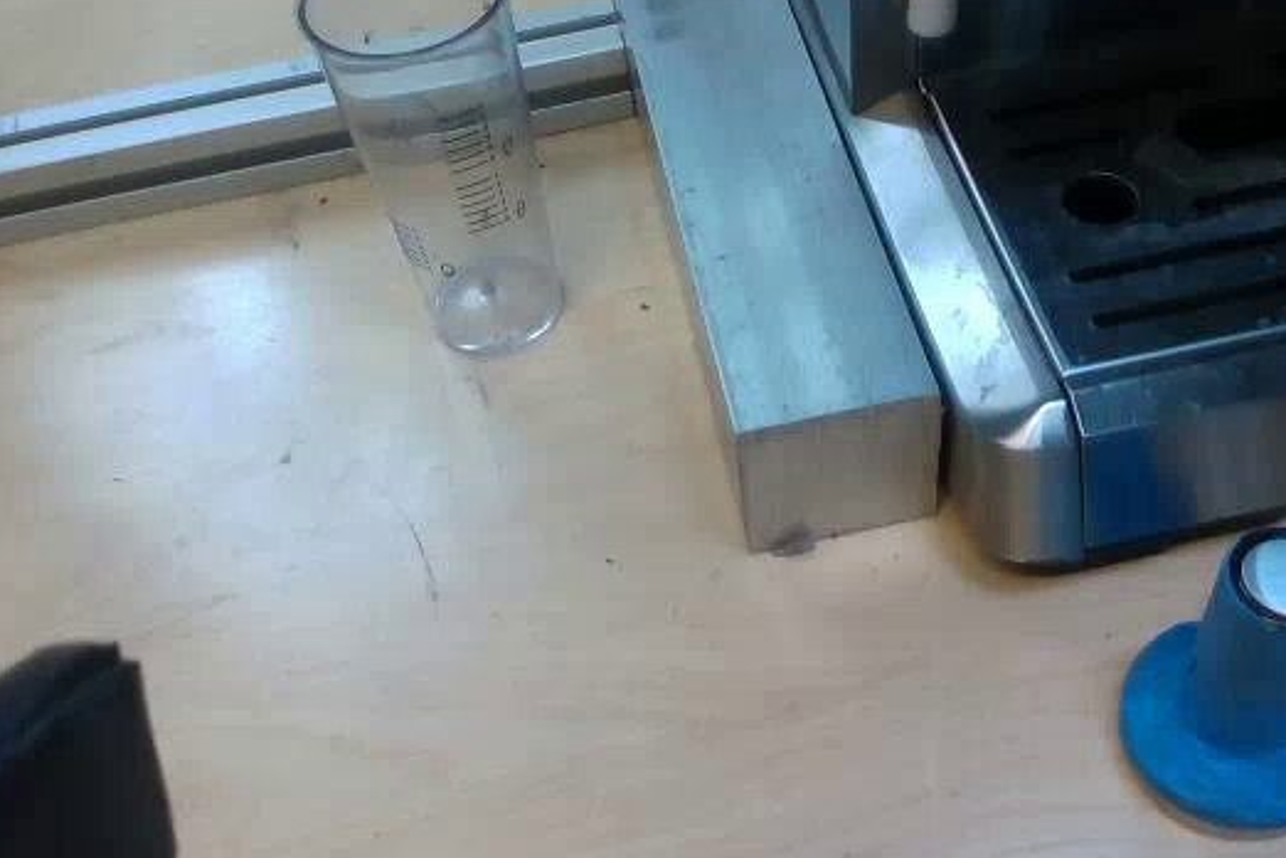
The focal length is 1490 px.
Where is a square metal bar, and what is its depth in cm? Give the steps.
Location: (760, 218)
Edges: (655, 166), (834, 122)
Span in pixels = √((834 - 655)² + (166 - 122)²) = 184 px
Physical span ≈ 5.2 cm
Distance from the camera = focal length × physical span / span in pixels = 1490 × 5.2 / 184 = 42.1 cm
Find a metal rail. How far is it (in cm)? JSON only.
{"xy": [144, 144], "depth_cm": 47.8}
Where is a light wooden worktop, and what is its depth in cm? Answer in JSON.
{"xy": [390, 637], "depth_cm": 38.6}
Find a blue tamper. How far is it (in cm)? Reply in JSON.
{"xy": [1247, 691], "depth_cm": 31.0}
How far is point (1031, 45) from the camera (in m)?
0.417
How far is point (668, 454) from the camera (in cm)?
41.6
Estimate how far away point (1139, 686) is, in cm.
34.6
